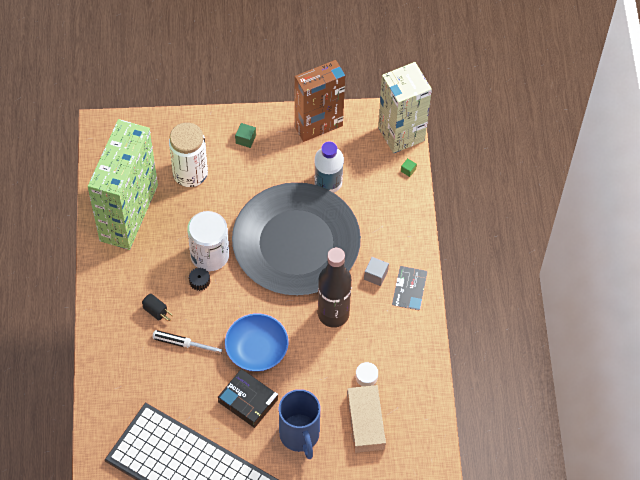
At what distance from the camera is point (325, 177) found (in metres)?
3.139

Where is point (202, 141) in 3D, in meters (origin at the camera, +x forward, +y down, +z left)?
(3.090, -0.187, 0.223)

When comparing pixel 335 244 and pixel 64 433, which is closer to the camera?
pixel 335 244

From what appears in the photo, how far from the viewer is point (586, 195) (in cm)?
343.4

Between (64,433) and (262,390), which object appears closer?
(262,390)

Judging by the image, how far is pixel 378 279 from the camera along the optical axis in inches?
121.02

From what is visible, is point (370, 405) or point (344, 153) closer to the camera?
point (370, 405)

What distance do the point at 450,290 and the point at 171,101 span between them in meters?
0.902

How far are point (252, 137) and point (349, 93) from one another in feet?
3.671

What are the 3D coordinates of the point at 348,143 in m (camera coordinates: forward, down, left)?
(3.248, -0.192, -0.057)

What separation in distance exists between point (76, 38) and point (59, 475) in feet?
4.070

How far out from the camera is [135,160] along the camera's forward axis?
2981 millimetres

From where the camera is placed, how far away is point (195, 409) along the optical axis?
2969 millimetres

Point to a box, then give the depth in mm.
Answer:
(247, 398), 2950 mm

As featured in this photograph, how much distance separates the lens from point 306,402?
9.539 ft

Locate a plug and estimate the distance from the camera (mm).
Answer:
(155,307), 3028 mm

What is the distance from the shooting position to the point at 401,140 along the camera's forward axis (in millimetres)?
3206

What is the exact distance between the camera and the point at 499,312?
157.63 inches

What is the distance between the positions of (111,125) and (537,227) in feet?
4.291
